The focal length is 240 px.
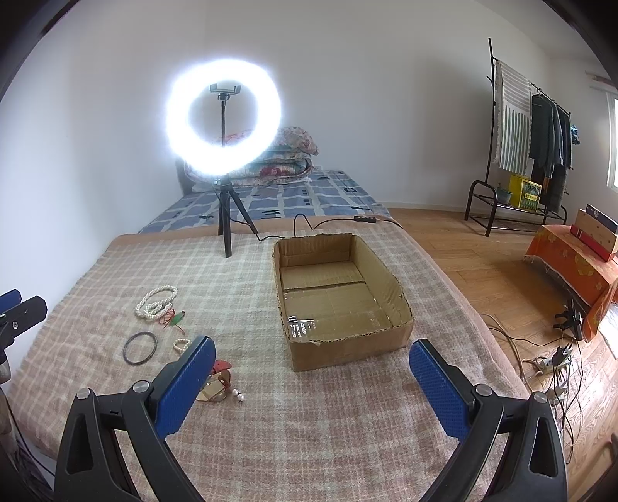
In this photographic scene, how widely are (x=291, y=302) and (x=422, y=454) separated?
0.30 metres

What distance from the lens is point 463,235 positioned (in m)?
1.44

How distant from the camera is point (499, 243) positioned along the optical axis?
4.450 ft

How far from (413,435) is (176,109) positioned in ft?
2.36

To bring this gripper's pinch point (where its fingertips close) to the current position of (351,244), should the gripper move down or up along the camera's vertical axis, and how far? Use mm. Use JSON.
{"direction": "up", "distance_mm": 86}

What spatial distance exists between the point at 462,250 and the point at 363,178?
0.92 meters

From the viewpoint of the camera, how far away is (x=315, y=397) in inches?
9.99

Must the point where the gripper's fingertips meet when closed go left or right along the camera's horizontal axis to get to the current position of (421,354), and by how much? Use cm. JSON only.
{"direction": "right", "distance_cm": 4.7}

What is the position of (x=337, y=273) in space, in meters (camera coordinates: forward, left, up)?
(0.464, -0.052, -0.010)

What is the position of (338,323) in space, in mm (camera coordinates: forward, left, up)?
(350, -42, -82)

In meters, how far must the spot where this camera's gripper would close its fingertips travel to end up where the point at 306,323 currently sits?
0.23

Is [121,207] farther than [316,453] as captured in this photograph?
Yes

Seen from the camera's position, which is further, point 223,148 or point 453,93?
point 453,93

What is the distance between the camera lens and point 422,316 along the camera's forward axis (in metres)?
0.36

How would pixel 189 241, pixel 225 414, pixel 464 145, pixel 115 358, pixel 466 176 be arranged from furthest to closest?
1. pixel 466 176
2. pixel 464 145
3. pixel 189 241
4. pixel 115 358
5. pixel 225 414

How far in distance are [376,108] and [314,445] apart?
1.90 m

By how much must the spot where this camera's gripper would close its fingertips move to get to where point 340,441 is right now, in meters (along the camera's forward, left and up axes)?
(0.076, -0.030, -0.149)

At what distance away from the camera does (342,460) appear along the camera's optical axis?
0.606 ft

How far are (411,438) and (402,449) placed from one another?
0.02m

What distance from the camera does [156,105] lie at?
755mm

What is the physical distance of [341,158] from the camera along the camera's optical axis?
5.384 ft

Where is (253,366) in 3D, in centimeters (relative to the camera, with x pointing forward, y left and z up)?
(29.3, 7.7, -13.1)

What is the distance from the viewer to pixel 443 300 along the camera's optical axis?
0.38 metres

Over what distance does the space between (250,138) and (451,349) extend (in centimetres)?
56.2

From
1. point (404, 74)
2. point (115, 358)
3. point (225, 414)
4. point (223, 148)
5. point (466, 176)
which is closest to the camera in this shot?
point (225, 414)

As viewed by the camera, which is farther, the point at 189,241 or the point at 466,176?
the point at 466,176

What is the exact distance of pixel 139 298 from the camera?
40.3cm
